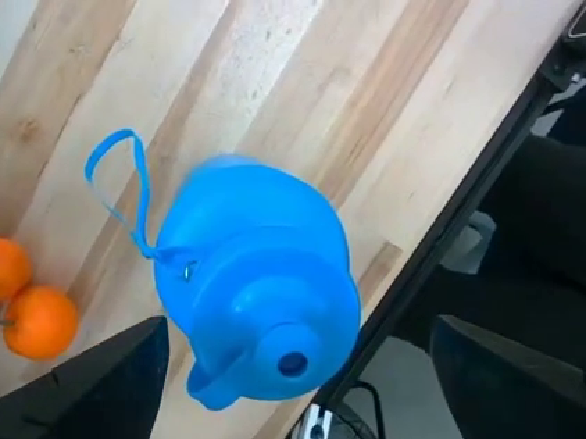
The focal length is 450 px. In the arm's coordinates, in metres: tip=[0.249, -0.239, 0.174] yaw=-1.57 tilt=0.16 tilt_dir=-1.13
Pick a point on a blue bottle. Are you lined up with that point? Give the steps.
Blue bottle: at (257, 295)
Spot straight below the gripper: (303, 331)
Error right in the image ~ -0.010 m
Error up in the image ~ 0.008 m
Image right, in the arm's axes = (cos(yaw), sin(yaw)) = (cos(-1.57), sin(-1.57)) = (0.001, -1.000)
Image up, in the arm's axes = (-sin(yaw), cos(yaw)) = (1.000, 0.001)
Move = error right * image right + error up * image up = -0.010 * (0.001, -1.000) + 0.008 * (1.000, 0.001) = (0.008, 0.010) m
Target = tip + move = (0.249, -0.239) + (0.008, 0.010) = (0.257, -0.229) m
Length of the move = sqrt(0.008**2 + 0.010**2) = 0.013 m
Lined up (within 0.02 m)? 0.013 < 0.02, so yes
